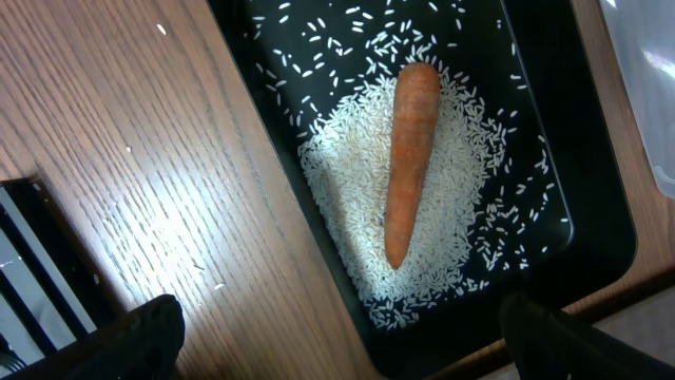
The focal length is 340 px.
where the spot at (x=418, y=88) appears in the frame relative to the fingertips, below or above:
above
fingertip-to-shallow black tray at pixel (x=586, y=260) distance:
9 inches
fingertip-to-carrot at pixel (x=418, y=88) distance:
6 inches
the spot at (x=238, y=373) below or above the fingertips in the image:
below
